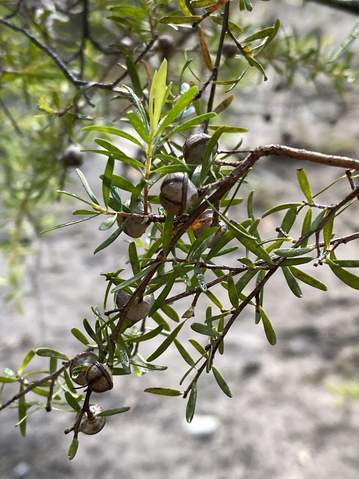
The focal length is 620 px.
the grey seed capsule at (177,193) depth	12 cm
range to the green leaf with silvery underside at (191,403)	15 cm
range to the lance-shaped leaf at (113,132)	13 cm
